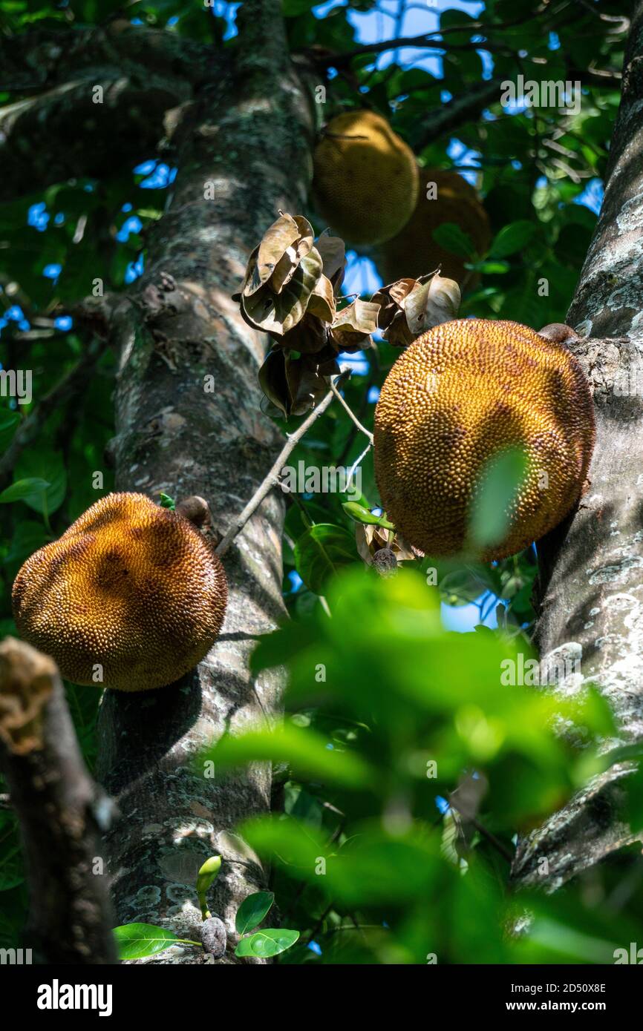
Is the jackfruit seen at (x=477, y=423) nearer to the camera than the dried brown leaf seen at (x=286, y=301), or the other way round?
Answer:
The jackfruit
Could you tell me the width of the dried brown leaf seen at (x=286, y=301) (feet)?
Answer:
0.2 ft
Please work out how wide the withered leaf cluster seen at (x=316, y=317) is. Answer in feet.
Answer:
1.0 ft
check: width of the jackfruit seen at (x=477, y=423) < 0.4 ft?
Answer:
No
